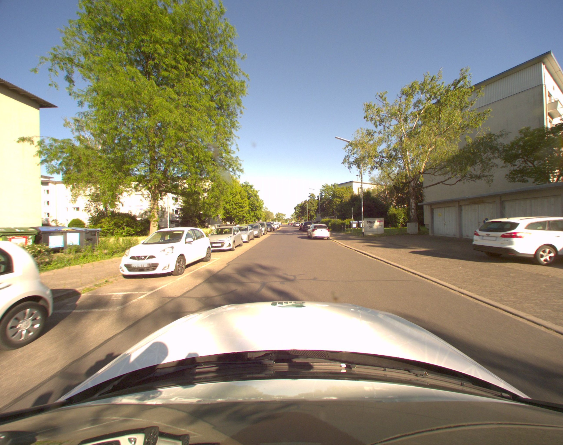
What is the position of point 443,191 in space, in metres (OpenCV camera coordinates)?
(20.29, -3.82, 27.00)

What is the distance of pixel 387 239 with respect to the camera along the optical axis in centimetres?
1558

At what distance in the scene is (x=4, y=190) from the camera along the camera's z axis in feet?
55.7

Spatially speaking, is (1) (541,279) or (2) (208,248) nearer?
(1) (541,279)

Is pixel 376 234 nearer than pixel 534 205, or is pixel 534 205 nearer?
pixel 534 205

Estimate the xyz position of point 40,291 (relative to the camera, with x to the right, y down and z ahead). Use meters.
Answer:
(-3.51, 0.99, 3.03)

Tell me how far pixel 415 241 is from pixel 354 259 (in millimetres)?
7547

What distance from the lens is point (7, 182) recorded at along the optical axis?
17.2 meters

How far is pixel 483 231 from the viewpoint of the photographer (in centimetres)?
761

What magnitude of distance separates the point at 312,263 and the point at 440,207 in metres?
14.5

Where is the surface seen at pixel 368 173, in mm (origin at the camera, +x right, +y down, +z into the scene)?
(7209, -4122, 18301)

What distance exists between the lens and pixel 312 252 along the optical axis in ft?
35.7

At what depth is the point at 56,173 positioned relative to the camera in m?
19.3

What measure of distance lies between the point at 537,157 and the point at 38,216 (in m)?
41.6

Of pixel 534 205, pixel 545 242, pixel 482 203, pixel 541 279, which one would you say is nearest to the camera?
pixel 541 279

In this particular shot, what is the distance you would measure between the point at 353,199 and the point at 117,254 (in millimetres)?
41259

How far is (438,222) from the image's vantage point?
665 inches

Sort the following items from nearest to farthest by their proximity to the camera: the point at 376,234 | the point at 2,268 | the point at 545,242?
the point at 2,268 < the point at 545,242 < the point at 376,234

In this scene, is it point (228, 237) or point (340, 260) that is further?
point (228, 237)

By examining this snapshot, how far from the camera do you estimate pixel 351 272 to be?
638 cm

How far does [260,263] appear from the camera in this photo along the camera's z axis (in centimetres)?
808

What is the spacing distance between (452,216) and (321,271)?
14.3 m

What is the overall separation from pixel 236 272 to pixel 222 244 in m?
5.70
